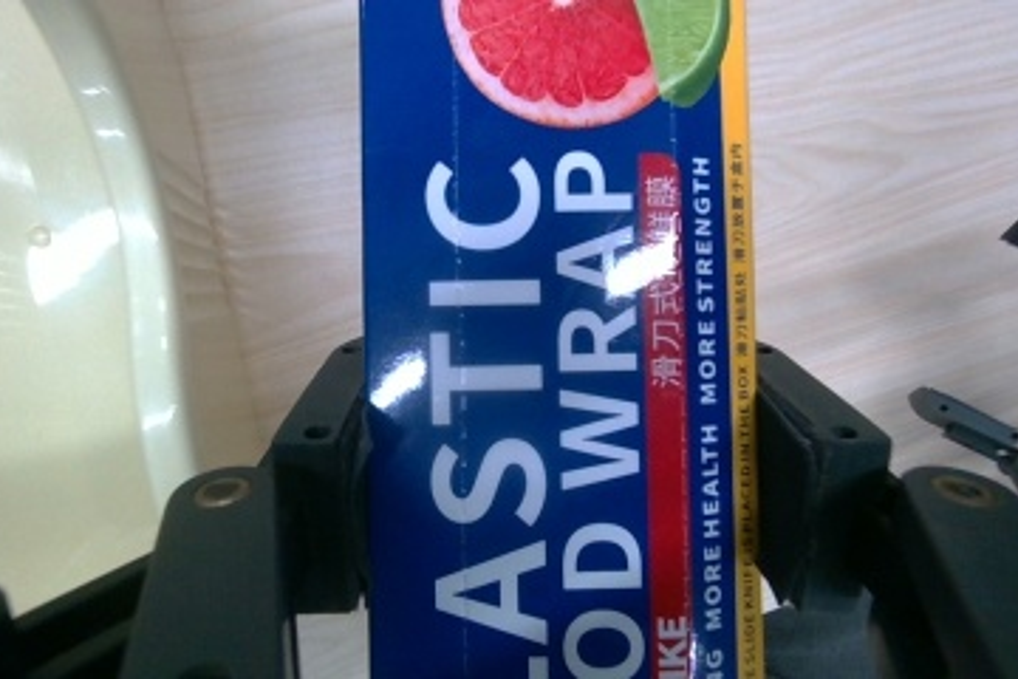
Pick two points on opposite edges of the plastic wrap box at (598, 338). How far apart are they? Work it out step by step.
Actual size ~ 5.2 cm
Opposite edges: (367, 342), (754, 336)
Apparent size = sqrt((754 - 367)**2 + (342 - 336)**2) = 387 px
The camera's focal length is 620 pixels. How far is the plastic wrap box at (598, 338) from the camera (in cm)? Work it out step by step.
Depth = focal length * actual size / apparent size = 620 * 5.2 / 387 = 8.3 cm
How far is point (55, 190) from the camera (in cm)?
26.1
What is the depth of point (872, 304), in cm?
35.9
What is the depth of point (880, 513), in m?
0.068
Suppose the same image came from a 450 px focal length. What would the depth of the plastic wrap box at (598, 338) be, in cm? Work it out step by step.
Depth = focal length * actual size / apparent size = 450 * 5.2 / 387 = 6.0 cm
